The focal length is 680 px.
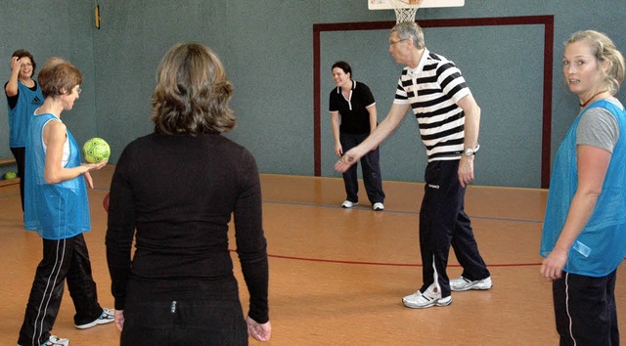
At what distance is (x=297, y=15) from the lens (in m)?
8.99

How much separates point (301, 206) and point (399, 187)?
1.69 m

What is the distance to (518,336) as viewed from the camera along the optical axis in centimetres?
345

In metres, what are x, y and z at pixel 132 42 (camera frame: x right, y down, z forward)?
(-2.67, -1.93, 10.05)

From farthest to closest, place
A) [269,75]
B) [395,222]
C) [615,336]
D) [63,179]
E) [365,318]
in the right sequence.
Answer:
[269,75] → [395,222] → [365,318] → [63,179] → [615,336]

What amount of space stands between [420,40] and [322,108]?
527 cm

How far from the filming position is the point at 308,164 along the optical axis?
9188 millimetres

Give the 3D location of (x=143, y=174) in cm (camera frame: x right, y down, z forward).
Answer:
(-43, 0, 172)

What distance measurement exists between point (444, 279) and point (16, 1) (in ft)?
24.7

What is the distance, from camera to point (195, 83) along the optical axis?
1725mm

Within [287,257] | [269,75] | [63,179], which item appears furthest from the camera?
[269,75]

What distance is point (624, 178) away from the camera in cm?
215

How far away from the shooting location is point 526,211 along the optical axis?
6645 millimetres

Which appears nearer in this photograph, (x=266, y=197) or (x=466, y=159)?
(x=466, y=159)

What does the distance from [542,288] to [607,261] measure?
2.16 m

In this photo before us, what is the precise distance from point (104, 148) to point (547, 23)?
225 inches

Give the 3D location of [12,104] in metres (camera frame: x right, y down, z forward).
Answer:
(-2.69, -0.62, 6.07)

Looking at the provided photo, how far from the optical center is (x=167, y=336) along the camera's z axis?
1693 mm

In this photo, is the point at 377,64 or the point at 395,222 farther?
the point at 377,64

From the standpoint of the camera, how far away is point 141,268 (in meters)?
1.76

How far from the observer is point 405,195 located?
24.9 feet

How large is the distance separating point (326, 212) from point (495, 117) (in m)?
2.73

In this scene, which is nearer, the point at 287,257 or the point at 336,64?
the point at 287,257
